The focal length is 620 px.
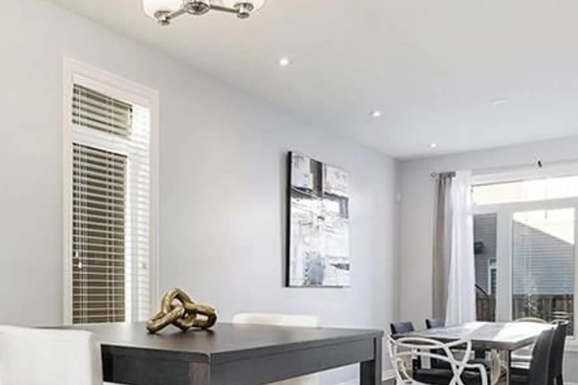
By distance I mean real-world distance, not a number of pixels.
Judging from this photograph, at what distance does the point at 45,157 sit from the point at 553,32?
3.11m

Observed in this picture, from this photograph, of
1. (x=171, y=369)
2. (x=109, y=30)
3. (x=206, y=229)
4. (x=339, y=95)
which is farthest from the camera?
(x=339, y=95)

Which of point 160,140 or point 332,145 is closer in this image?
point 160,140

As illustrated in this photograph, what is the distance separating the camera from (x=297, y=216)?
5.69m

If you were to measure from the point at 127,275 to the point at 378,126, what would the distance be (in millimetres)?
3364

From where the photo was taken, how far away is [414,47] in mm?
4390

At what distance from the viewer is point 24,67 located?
10.7 ft

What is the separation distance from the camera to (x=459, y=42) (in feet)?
14.2

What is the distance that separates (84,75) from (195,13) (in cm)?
162

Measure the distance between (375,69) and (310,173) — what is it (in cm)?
144

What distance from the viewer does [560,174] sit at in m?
7.17

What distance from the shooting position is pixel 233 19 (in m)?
3.84

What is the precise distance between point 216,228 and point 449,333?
184 centimetres

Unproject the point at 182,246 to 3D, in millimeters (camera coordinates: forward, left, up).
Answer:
(4243, 748, -379)

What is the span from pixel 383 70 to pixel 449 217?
317 cm

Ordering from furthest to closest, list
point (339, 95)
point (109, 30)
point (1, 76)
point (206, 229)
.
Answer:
point (339, 95), point (206, 229), point (109, 30), point (1, 76)

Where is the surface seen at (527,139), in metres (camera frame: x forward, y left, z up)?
(7.12, -2.43, 0.50)

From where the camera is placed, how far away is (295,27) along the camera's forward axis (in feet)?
13.0

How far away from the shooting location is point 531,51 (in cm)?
454

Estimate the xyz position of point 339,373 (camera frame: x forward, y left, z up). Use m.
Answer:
(6.20, -0.49, -1.82)

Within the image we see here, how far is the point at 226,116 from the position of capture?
4.89 m
